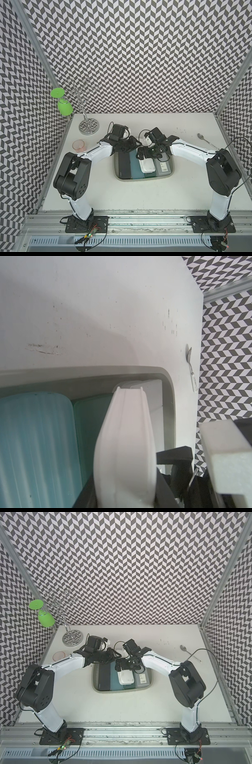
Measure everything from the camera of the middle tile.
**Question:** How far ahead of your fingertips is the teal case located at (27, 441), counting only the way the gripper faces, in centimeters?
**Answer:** 2.6

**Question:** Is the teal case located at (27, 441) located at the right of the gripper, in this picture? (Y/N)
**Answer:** N

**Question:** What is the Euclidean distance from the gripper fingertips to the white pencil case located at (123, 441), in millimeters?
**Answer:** 33

